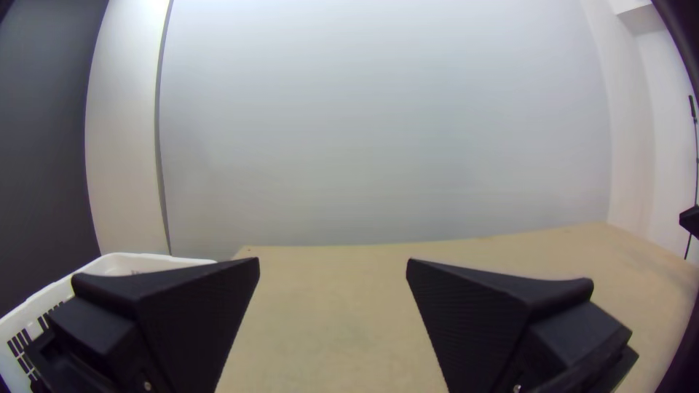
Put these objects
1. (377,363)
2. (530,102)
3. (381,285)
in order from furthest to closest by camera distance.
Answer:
(530,102)
(381,285)
(377,363)

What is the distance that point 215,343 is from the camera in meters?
0.067

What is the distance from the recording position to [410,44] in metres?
0.579

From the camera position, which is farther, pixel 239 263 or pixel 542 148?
pixel 542 148

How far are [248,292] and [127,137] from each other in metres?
0.966

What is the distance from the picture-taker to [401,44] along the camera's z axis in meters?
0.581

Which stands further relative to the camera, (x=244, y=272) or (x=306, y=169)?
(x=306, y=169)

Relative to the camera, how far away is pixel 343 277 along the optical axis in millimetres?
363

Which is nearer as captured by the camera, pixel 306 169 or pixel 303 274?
pixel 303 274

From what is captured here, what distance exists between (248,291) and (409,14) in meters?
0.785

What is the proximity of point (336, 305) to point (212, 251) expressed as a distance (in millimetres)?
598

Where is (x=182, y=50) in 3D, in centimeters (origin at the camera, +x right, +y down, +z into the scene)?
(-48.9, -49.4, 60.5)

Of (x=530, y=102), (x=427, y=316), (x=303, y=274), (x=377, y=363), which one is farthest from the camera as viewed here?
(x=530, y=102)

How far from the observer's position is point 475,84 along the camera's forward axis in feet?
1.941

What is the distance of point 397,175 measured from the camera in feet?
2.178

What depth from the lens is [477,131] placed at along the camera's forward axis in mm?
623

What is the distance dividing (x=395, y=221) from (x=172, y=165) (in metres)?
0.713

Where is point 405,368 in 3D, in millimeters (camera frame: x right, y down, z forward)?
(68, 155, 188)

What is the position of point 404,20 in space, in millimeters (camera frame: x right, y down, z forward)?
(208, -518, 562)

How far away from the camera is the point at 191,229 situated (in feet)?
2.404

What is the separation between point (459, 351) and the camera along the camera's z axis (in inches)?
2.51

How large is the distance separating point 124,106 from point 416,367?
1.101m

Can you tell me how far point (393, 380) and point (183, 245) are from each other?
0.806m
